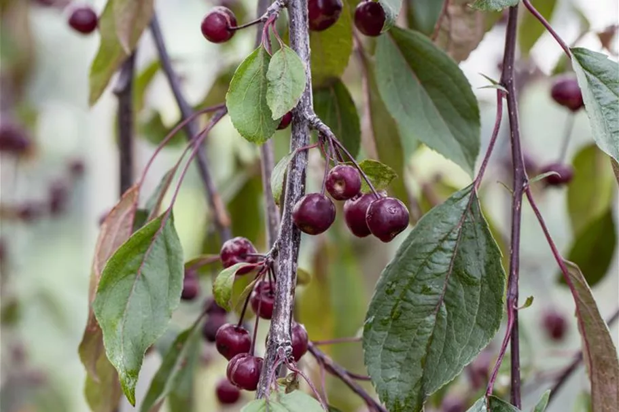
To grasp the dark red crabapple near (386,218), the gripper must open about 1.2 cm.
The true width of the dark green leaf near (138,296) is 2.6 cm.
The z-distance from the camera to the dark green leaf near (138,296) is 40.7 cm.
